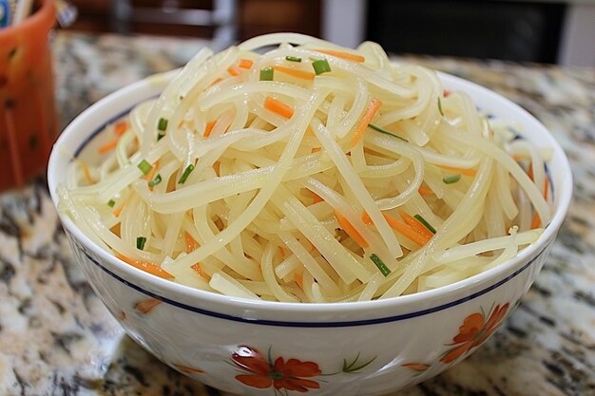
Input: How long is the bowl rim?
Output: ~6.3 inches
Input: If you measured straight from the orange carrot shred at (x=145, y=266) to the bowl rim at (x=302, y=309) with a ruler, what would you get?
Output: ~2.7 inches
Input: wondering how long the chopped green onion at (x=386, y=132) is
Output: ~0.6 inches
